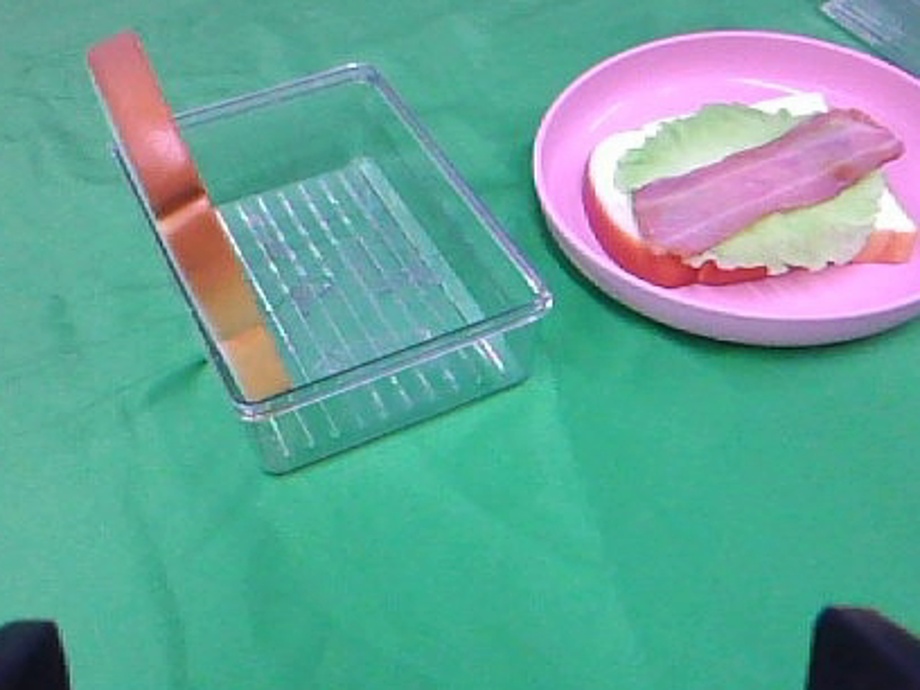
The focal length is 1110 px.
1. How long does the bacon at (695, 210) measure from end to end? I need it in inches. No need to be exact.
5 inches
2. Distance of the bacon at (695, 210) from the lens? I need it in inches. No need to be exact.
19 inches
